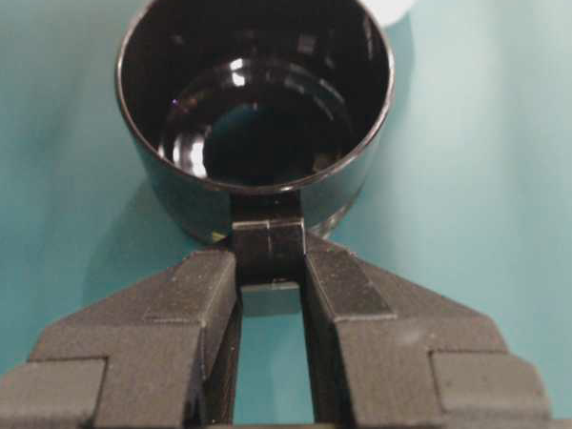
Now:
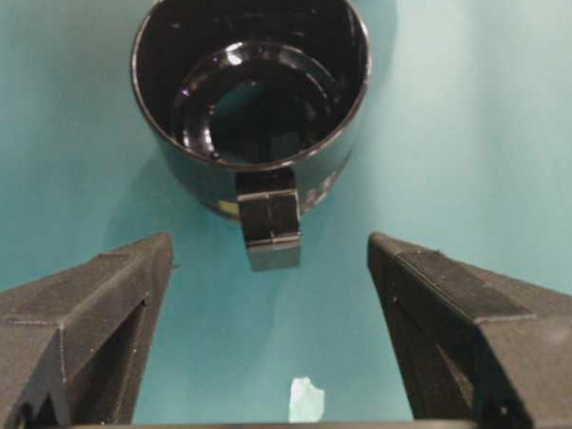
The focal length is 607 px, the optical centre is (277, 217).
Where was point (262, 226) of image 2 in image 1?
[263, 257]
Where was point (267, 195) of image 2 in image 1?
[268, 224]
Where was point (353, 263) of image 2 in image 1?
hidden
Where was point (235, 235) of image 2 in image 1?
hidden
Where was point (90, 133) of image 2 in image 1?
[70, 155]
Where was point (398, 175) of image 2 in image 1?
[415, 212]
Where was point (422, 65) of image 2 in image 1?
[443, 93]
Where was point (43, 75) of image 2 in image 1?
[23, 91]
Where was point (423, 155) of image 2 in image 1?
[444, 191]
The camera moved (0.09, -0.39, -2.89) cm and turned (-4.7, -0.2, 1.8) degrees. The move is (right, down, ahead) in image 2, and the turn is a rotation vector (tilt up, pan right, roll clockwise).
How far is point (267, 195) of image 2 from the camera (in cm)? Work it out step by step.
In image 1: (268, 224)
Lens distortion: small
With the camera's turn undone = (268, 224) rotated by (4.7, 0.2, -1.8) degrees = (270, 174)
Disparity in y = 174 - 195 = -21 px
Pixels from centre = 174 - 217 = -43 px
Depth = (focal length * move down - pixels from centre * move ahead) / disparity = (607 * (-0.39) - (-43) * (-2.89)) / (-21) = (-236.73 - 124.27) / (-21) = -361 / (-21) = 17.2 cm
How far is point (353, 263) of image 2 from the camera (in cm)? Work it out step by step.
In image 1: hidden, so can't triangulate
Estimated depth ~ 22.6 cm
